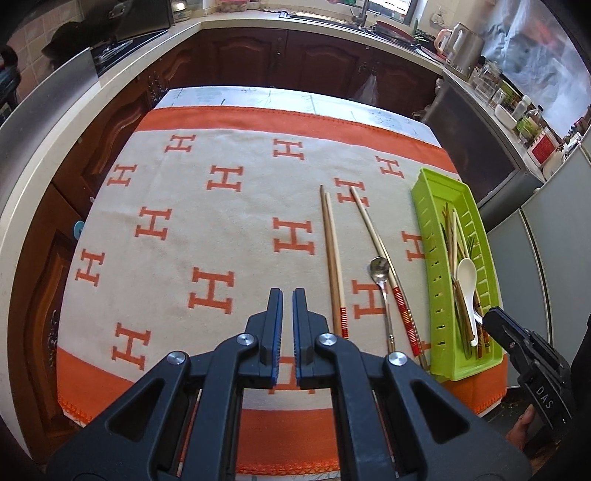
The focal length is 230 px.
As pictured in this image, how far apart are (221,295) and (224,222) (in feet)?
0.279

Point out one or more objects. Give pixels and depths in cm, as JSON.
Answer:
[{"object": "orange-and-cream H-pattern cloth", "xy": [222, 222], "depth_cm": 25.6}]

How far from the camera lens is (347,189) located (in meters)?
0.307

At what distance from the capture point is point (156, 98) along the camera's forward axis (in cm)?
47.0

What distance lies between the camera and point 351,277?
0.805ft

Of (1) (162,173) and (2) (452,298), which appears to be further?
(1) (162,173)

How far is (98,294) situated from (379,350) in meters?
0.326

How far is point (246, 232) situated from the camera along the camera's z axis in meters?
0.254

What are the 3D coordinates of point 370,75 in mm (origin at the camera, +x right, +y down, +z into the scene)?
(351, -683, 771)

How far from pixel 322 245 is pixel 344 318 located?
3.42 inches

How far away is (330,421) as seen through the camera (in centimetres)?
16.6

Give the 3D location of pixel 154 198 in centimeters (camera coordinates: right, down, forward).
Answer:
(-17.7, -4.5, 25.9)

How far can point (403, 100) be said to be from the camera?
0.862m

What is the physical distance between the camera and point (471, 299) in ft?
0.747

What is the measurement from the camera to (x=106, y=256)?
8.31 inches

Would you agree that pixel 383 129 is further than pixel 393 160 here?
Yes

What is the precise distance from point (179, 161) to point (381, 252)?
0.995 feet

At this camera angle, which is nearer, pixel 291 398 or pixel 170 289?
pixel 291 398
